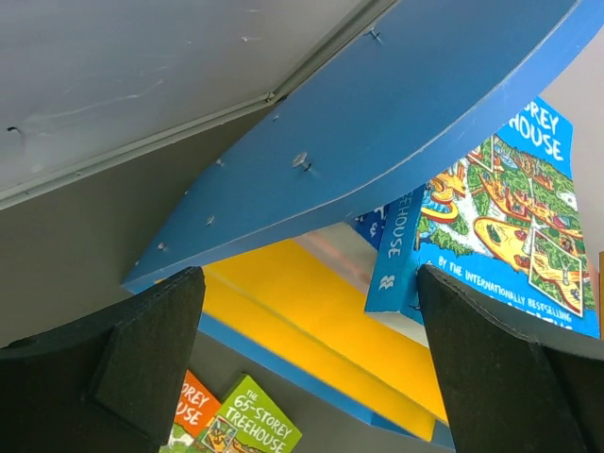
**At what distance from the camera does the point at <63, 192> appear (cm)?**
approximately 47.3 centimeters

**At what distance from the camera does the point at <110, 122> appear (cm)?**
approximately 44.6 centimeters

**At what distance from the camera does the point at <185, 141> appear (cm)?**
approximately 58.9 centimeters

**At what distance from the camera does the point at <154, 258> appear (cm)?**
approximately 41.1 centimeters

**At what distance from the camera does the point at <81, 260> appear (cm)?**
approximately 46.9 centimeters

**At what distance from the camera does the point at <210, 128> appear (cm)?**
approximately 62.1 centimeters

